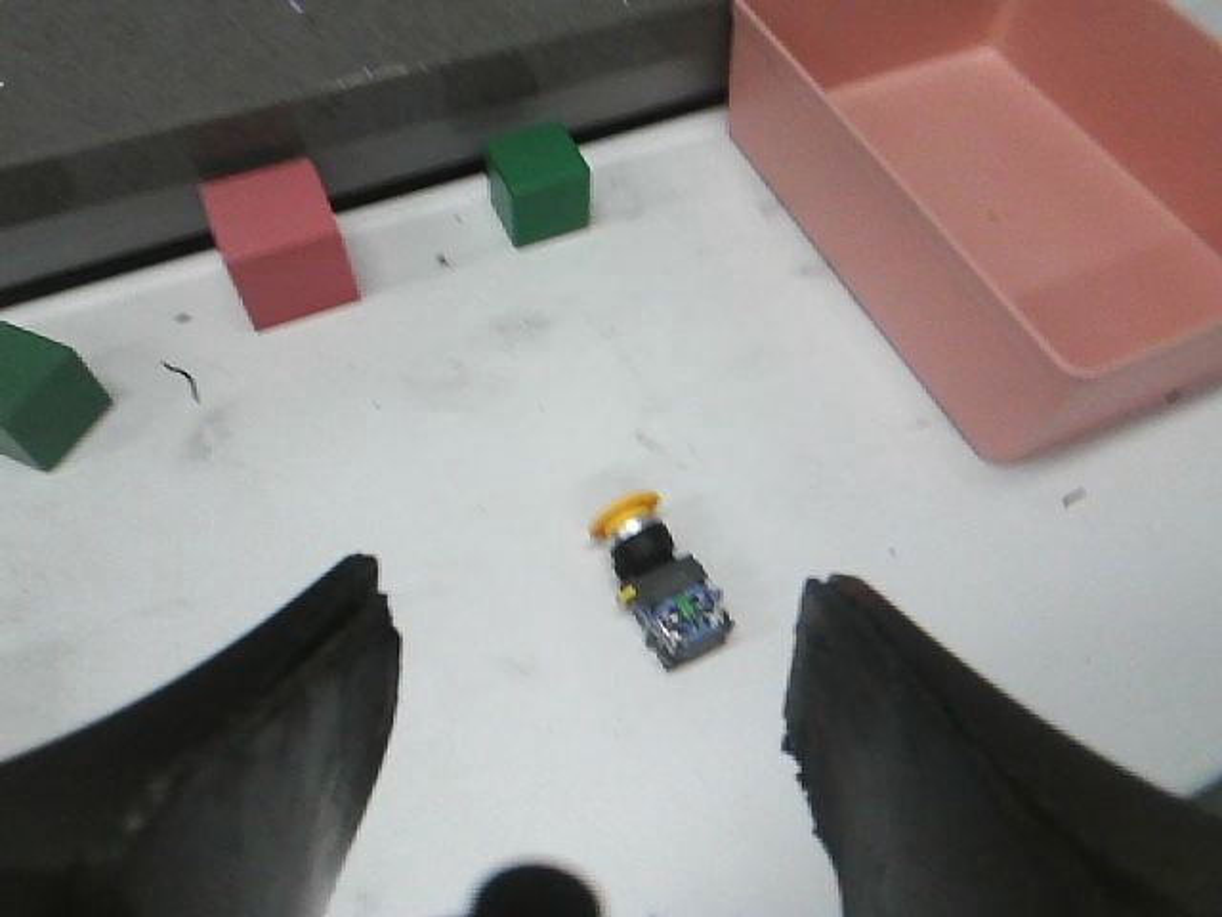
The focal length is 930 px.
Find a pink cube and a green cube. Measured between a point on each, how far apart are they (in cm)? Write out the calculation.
Pink cube: at (277, 237), depth ≈ 47.3 cm
Green cube: at (52, 400), depth ≈ 44.6 cm
Difference across the image ≈ 12.6 cm
Depth difference = 47.3 − 44.6 = 2.7 cm
Total distance = √(difference across the image² + depth difference²) = √(12.6² + 2.7²) = 12.9 cm
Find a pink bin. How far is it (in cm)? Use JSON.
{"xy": [999, 167], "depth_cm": 59.9}
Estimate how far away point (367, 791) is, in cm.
10.7
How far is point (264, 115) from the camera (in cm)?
48.8
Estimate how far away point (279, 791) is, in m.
0.084
